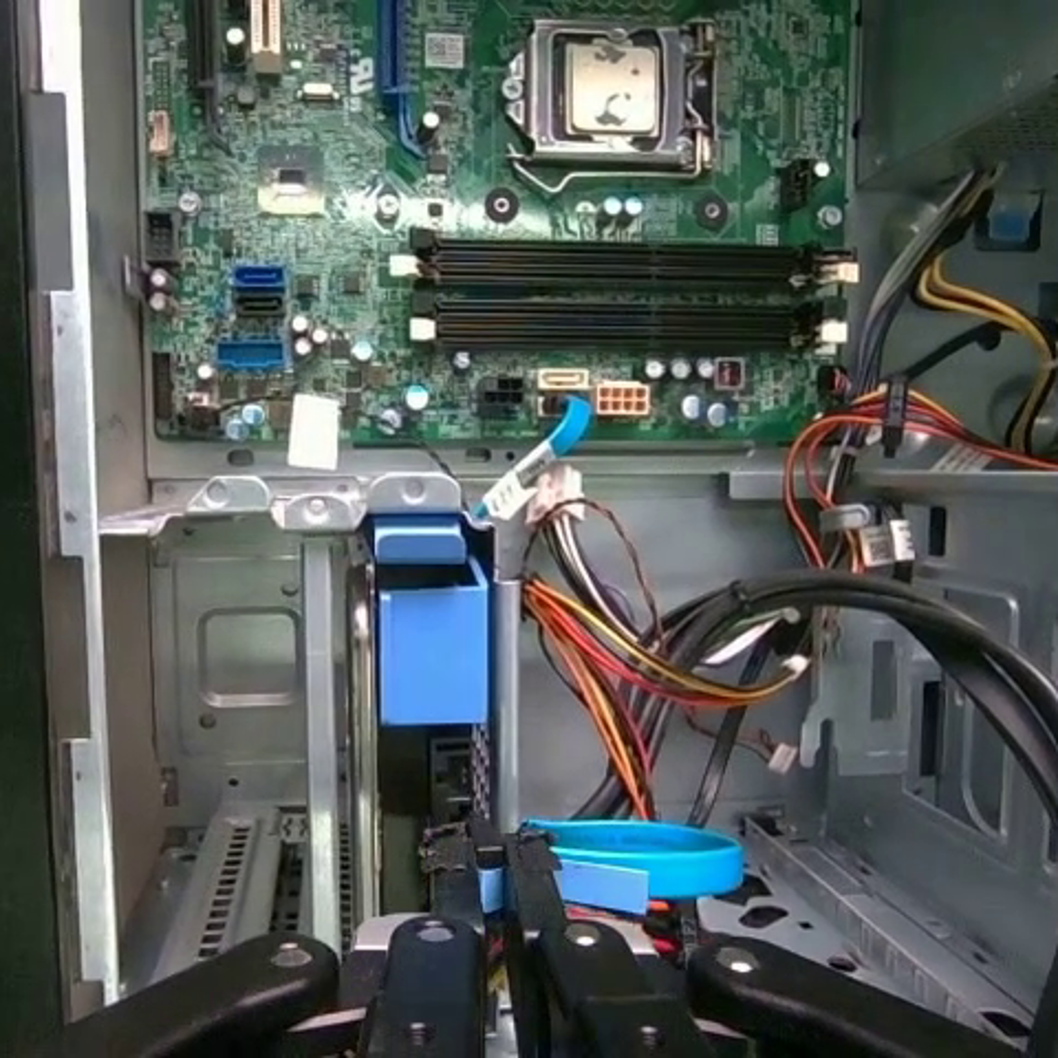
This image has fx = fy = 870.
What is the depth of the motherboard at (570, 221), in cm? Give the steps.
Actual span ~ 24.4 cm
Opposite edges: (144, 221), (843, 221)
Span in pixels = 843 - 144 = 699 px
Depth = focal length * actual span / span in pixels = 870 * 24.4 / 699 = 30.4 cm
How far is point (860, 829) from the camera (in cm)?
31.5
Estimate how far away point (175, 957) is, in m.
0.220
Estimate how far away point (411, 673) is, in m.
0.168
